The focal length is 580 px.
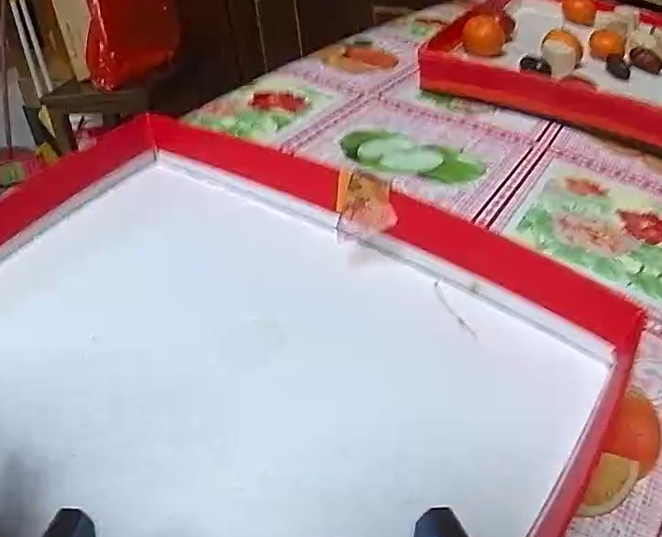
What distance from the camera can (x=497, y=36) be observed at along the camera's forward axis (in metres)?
0.43

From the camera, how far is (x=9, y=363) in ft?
0.65

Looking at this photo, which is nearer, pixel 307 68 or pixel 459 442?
pixel 459 442

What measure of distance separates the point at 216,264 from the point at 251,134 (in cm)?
13.0

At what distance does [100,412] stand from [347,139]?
0.23m

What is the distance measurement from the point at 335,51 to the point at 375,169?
0.618 ft

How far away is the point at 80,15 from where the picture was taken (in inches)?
49.48

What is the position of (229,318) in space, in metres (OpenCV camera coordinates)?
(-0.038, 0.019, 0.214)

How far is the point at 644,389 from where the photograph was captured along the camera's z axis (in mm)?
189

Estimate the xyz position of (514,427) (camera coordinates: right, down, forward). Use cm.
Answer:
(6.1, 4.9, 17.5)

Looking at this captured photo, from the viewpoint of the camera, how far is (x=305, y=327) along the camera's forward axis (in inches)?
8.27

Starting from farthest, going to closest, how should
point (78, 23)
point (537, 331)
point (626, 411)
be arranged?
point (78, 23)
point (537, 331)
point (626, 411)

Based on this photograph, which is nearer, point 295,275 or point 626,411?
point 626,411

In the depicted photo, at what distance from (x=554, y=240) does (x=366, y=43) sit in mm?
285

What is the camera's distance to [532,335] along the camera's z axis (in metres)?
0.21

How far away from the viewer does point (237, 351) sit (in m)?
0.20

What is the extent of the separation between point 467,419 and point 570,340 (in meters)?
0.06

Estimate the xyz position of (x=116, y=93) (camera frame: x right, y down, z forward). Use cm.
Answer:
(-50.4, -44.5, 129.8)

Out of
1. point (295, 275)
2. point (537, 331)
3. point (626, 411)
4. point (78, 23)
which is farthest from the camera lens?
point (78, 23)

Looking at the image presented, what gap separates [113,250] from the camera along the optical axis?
0.821ft

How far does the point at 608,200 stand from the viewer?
289 millimetres

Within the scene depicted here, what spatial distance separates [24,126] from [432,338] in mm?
2481

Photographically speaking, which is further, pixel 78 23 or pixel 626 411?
pixel 78 23
